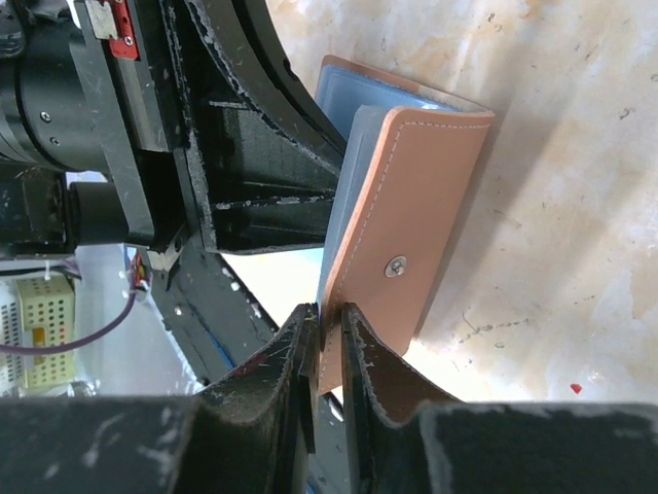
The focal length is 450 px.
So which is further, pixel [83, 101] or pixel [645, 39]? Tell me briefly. For pixel [83, 101] versus pixel [645, 39], the deeper object is pixel [83, 101].
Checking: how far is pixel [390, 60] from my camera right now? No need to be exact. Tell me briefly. Pixel [390, 60] appears at a camera distance of 20 centimetres.
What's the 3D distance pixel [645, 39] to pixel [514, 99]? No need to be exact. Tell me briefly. Pixel [645, 39] and pixel [514, 99] are 4 centimetres apart.
